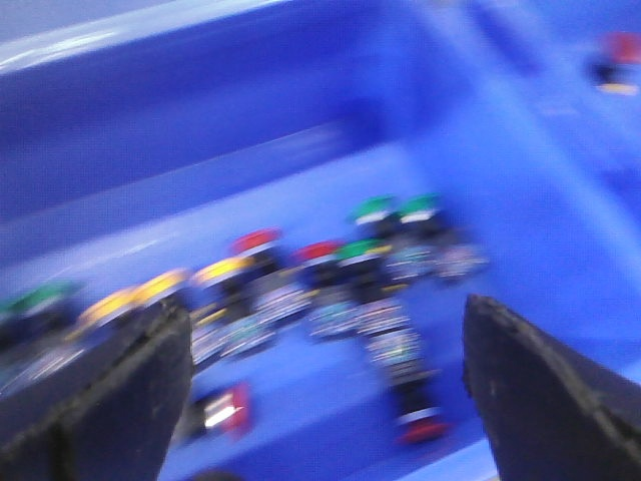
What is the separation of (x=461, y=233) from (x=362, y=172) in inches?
4.49

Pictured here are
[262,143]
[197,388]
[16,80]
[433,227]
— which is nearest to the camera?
[16,80]

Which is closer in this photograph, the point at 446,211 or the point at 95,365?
the point at 95,365

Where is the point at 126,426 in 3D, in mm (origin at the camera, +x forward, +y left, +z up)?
(82, 32, -34)

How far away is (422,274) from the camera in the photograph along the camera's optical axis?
0.401 meters

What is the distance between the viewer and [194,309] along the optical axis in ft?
1.294

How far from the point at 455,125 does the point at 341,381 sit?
220 millimetres

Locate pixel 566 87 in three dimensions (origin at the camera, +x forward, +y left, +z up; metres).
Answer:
(0.345, -0.171, 0.091)

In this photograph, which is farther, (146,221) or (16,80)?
(146,221)

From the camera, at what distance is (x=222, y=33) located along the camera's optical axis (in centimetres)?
35.0

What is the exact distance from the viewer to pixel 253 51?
376 mm

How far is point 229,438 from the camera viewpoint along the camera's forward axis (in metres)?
0.362

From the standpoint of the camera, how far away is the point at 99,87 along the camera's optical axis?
1.145ft

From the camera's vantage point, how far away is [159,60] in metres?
0.349

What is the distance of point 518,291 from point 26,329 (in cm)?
37.5

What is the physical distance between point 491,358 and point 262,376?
0.314 meters

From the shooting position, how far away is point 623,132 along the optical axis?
0.323 m

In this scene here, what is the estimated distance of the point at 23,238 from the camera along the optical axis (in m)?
0.424

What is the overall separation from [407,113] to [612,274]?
230 millimetres

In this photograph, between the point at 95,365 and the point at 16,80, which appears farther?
the point at 16,80

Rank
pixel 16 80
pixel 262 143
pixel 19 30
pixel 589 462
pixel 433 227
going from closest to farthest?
pixel 589 462 → pixel 16 80 → pixel 433 227 → pixel 262 143 → pixel 19 30

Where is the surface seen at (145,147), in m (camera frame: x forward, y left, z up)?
(0.421, 0.150, 0.060)

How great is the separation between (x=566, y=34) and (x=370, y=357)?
0.402 meters
